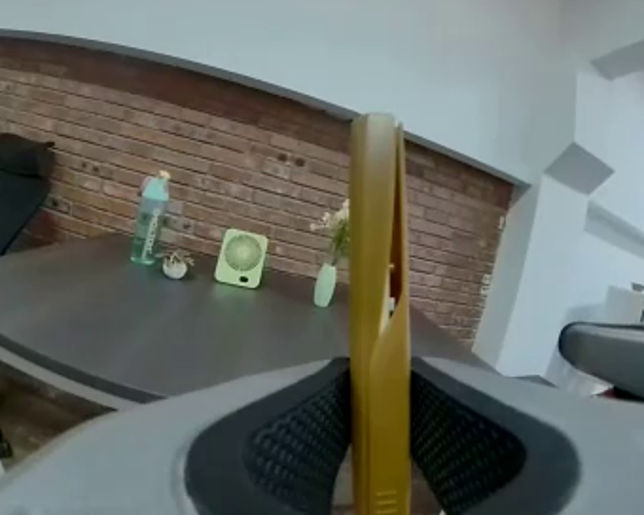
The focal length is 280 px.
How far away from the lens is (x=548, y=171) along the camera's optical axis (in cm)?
104.0

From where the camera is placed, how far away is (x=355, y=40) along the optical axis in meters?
0.920

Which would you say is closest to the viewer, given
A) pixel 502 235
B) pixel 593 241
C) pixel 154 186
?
pixel 154 186

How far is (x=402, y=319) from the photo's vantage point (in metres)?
0.100

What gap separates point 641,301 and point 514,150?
1.248 m

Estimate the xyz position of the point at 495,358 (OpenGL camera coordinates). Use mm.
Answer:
(808, -518, -1196)

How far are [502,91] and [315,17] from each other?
35.82 inches

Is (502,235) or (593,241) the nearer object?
(502,235)

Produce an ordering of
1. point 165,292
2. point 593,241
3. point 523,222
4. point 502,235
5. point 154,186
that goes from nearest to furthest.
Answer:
point 165,292 → point 154,186 → point 523,222 → point 502,235 → point 593,241

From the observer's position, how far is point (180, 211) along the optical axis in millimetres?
1092

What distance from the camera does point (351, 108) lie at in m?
0.970

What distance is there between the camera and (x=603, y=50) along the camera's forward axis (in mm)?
751

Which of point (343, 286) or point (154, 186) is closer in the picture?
point (154, 186)

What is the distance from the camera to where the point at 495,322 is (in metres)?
1.240

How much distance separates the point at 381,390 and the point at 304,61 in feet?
3.680

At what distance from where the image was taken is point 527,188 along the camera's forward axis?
3.766ft

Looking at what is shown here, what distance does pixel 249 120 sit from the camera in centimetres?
106.2

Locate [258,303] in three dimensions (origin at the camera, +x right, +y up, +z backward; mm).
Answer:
(-173, -126, -792)

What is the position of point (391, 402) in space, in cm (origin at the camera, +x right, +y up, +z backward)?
(2.3, -5.3, -9.8)

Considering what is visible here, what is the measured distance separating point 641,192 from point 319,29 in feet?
7.923

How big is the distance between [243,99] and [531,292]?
1551 mm

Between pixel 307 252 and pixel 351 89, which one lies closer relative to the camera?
pixel 351 89

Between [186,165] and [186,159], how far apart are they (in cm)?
2.2
